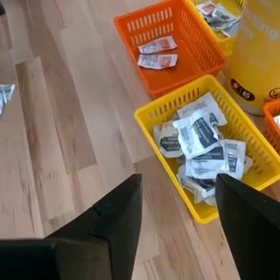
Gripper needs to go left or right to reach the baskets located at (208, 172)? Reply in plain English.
I'd say right.
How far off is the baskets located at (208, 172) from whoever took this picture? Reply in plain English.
28.1 cm from the camera.
